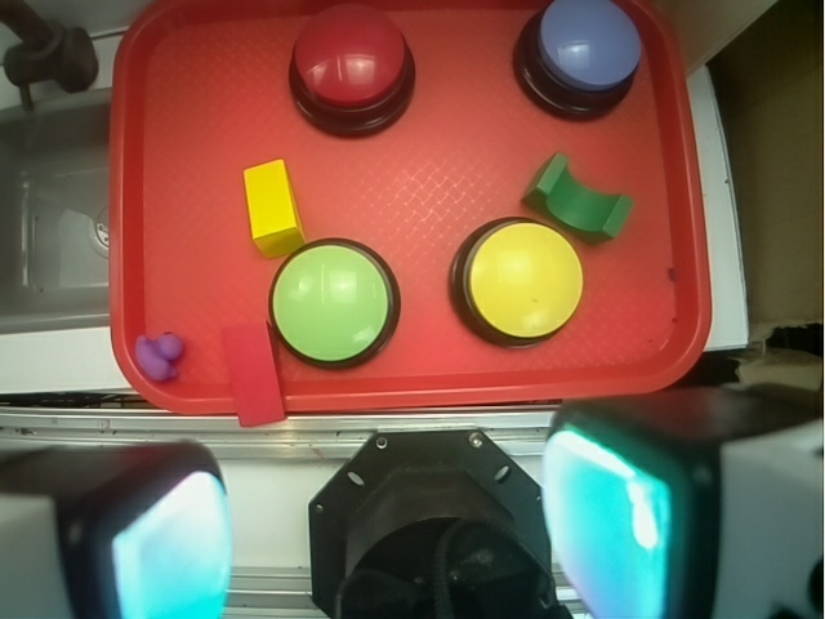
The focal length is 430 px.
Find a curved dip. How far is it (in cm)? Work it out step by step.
Position in the image: (579, 199)
Edge pixels: (538, 174), (622, 228)
Size in the image = √((622 - 538)² + (228 - 174)²) = 100 px
True size ≈ 6.3 cm
Distance = focal length · true size / size in the image = 430 · 6.3 / 100 = 27.1 cm
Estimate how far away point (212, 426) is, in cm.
28.2
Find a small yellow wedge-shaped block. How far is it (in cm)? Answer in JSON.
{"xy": [273, 208], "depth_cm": 27.3}
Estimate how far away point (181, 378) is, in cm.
28.6
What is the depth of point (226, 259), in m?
0.290
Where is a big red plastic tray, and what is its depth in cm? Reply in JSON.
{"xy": [414, 386], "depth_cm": 28.5}
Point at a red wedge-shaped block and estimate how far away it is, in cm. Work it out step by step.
Position in the image: (254, 375)
Edge pixels: (243, 324), (263, 423)
Size in the image = √((263 - 243)² + (423 - 324)²) = 101 px
True size ≈ 6.3 cm
Distance = focal length · true size / size in the image = 430 · 6.3 / 101 = 26.8 cm
